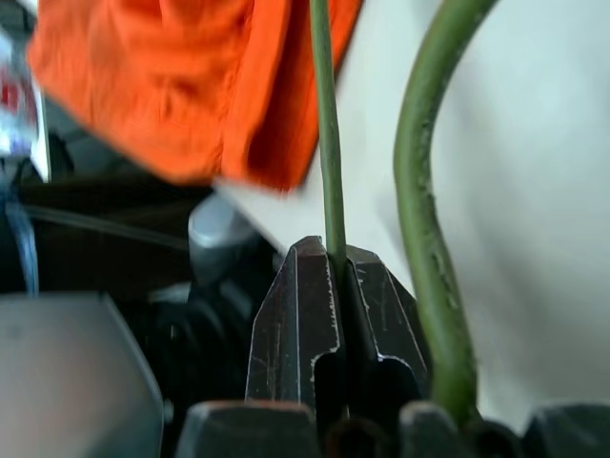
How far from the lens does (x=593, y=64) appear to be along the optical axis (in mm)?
92

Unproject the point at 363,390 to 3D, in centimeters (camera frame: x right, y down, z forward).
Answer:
(1.0, 2.6, 6.0)

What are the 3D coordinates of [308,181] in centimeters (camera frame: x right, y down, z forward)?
(0.3, -1.9, 15.7)

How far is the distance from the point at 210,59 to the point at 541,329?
0.522 feet

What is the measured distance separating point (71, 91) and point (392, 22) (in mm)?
226

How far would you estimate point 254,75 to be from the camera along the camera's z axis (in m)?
0.14

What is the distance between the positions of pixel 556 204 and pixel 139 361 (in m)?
0.28

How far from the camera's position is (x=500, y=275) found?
114mm

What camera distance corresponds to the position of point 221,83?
16.7 cm

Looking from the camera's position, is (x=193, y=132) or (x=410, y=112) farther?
(x=193, y=132)

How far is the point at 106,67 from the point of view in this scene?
228 mm

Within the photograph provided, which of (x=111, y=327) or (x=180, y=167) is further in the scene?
(x=111, y=327)

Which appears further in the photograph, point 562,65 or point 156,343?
point 156,343

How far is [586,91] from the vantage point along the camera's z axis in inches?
3.67

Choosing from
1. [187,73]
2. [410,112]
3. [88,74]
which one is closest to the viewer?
[410,112]

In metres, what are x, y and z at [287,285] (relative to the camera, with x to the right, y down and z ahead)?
(-0.002, 0.011, 0.070)

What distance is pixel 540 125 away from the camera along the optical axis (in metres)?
0.10

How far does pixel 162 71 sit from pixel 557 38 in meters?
0.16

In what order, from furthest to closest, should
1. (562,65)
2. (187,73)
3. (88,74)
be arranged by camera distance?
(88,74)
(187,73)
(562,65)

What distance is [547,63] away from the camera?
0.322 feet

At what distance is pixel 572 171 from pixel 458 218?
0.03m

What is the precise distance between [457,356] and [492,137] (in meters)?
0.08

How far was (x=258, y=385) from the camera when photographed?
59 millimetres
